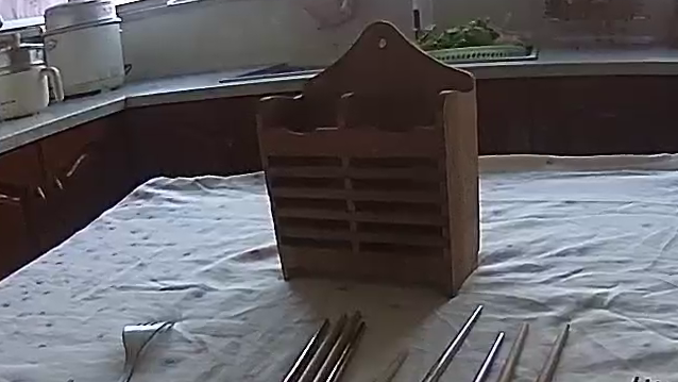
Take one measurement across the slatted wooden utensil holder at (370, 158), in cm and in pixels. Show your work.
Physical span ~ 19.3 cm
Opposite edges: (366, 29), (369, 282)
Span in the image = sqrt((369 - 366)**2 + (282 - 29)**2) = 253 px
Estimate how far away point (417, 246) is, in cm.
45.4
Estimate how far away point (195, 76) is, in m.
2.023
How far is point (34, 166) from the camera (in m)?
1.288
